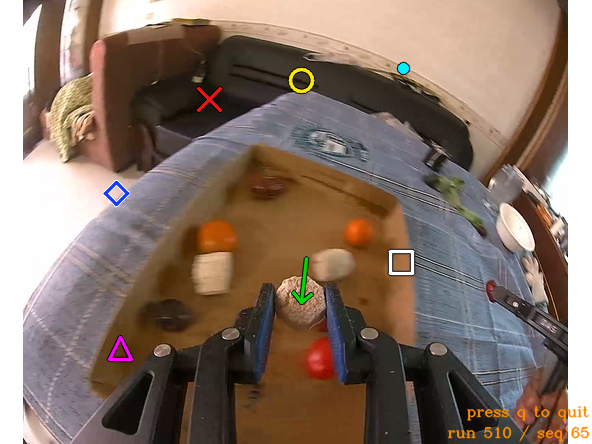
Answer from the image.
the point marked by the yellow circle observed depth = 1189 mm.
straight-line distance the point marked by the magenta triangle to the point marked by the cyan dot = 1721 mm.
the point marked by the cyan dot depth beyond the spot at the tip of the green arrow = 1034 mm.
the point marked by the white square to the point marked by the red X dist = 1508 mm.
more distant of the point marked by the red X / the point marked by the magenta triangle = The point marked by the red X.
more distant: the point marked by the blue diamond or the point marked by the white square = The point marked by the blue diamond.
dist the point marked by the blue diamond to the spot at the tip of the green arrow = 1497 mm.
